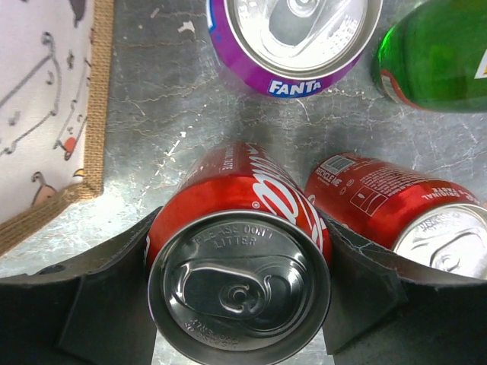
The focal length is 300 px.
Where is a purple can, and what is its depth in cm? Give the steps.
Position in the image: (290, 49)
Endpoints: (215, 49), (363, 49)
Apparent size = 363 - 215 = 148 px
Real size: about 5.3 cm
Distance = focal length * real size / apparent size = 300 * 5.3 / 148 = 10.7 cm
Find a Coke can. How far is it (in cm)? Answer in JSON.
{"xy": [239, 246], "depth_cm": 8.6}
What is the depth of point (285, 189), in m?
0.10
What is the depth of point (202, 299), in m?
0.09
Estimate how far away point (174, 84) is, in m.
0.21
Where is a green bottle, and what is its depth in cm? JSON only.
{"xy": [430, 64], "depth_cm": 15.3}
